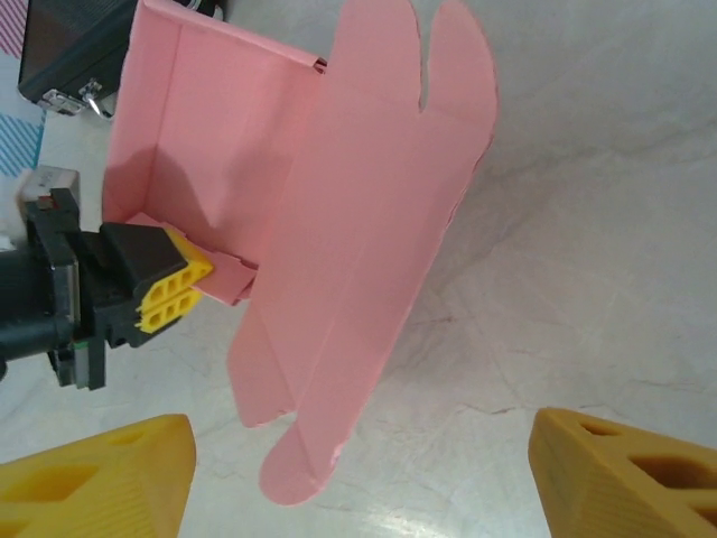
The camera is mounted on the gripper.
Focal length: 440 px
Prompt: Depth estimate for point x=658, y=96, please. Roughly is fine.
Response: 20 centimetres

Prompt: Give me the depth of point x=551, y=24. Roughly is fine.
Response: 23 centimetres

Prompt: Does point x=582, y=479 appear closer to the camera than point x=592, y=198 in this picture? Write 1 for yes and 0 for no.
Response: 1

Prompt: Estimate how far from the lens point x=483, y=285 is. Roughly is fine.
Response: 24 centimetres

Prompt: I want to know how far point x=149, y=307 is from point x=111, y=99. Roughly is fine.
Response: 36 centimetres

